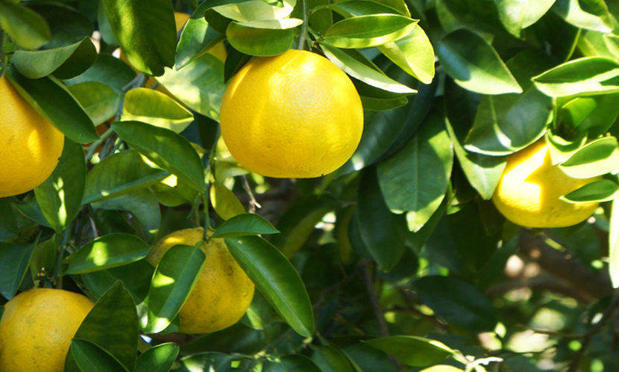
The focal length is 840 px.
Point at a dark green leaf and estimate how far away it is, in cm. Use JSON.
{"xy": [274, 280], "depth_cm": 66.7}
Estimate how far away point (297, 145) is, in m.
0.591
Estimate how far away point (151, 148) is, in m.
0.630
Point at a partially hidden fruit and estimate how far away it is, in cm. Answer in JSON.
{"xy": [291, 116], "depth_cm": 58.8}
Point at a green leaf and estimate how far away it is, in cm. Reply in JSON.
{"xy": [418, 172], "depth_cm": 79.2}
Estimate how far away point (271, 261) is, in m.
0.672
